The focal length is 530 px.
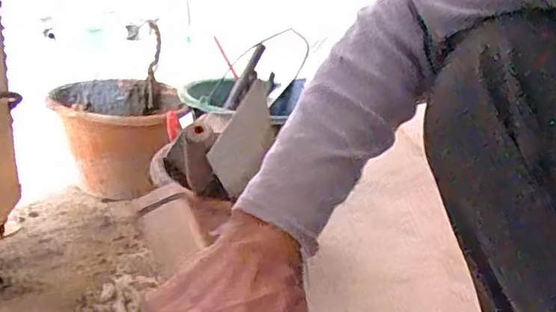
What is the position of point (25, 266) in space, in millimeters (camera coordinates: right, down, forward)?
(-349, 152, 737)

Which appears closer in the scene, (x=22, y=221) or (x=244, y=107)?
(x=22, y=221)

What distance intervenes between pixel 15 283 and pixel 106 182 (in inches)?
10.00

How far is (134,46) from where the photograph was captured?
7.960 feet

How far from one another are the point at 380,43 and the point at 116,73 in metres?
2.37

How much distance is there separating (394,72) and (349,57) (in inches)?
1.30

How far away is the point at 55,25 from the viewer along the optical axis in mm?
1991

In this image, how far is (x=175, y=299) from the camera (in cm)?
29.9

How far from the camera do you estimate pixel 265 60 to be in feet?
3.65

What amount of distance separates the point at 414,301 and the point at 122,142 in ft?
1.71

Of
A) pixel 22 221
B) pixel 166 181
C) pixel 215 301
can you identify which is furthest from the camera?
pixel 22 221

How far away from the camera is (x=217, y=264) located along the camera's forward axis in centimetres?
31.1

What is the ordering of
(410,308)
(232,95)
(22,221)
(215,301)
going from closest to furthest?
(215,301)
(410,308)
(22,221)
(232,95)

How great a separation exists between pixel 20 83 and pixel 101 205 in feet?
4.22

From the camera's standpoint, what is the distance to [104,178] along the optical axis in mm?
910

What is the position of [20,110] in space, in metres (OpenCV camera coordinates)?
(-0.997, -0.178, 2.068)

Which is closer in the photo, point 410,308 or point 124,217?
point 410,308

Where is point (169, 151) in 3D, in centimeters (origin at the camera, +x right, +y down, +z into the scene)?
(-14.5, -0.6, 71.2)

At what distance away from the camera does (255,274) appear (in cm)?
30.8

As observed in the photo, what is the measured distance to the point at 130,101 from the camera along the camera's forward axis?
3.309ft

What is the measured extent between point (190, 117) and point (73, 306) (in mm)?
374

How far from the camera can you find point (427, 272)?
0.82 metres

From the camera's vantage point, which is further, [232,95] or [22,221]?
[232,95]
